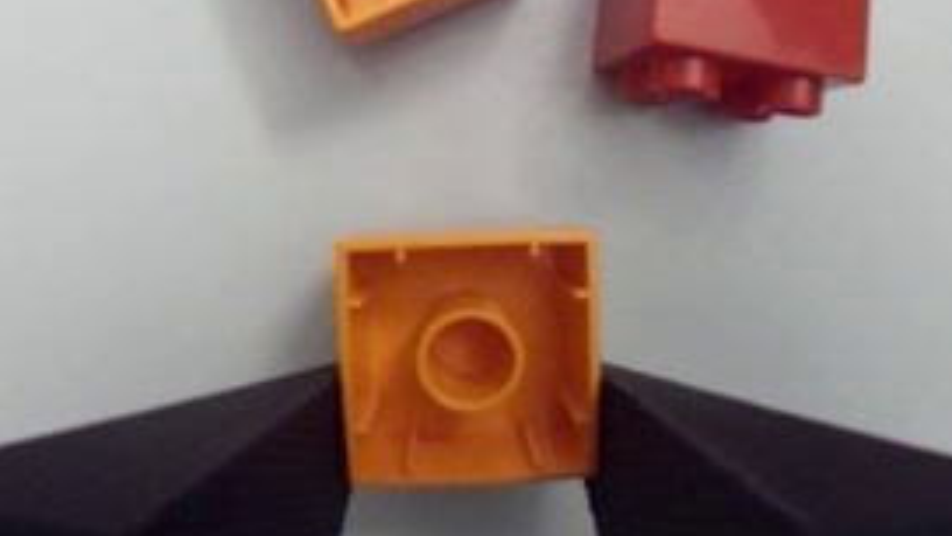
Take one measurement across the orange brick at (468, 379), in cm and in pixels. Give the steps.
Real size: about 3.2 cm
Endpoints: (463, 235), (472, 483)
Size in the image = sqrt((472 - 463)^2 + (483 - 235)^2) = 248 px
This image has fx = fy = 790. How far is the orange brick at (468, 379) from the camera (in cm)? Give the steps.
Distance from the camera = focal length * real size / size in the image = 790 * 3.2 / 248 = 10.2 cm
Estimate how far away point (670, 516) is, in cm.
6.7
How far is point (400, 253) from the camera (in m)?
0.097
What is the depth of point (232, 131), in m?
0.121
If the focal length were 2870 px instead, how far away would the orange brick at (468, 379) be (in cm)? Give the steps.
Distance from the camera = focal length * real size / size in the image = 2870 * 3.2 / 248 = 37.0 cm
